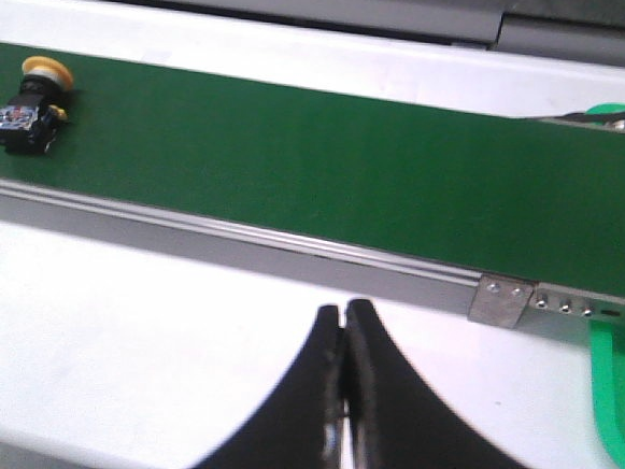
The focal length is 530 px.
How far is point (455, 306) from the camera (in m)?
0.406
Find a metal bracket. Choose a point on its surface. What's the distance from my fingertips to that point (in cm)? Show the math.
Where the fingertips would meet: at (354, 343), depth ≈ 11.7 cm
Metal bracket: at (500, 299), depth ≈ 36.2 cm
Forward = object depth - fingertip depth = 36.2 - 11.7 = 24.5 cm
Right of the fingertips ≈ 10.6 cm
Down from the fingertips ≈ 3.7 cm
Straight-line distance = sqrt(forward^2 + right^2 + down^2) = sqrt(24.5^2 + 10.6^2 + 3.7^2) = 26.9 cm
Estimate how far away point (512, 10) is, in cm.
53.5
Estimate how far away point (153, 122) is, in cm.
43.1
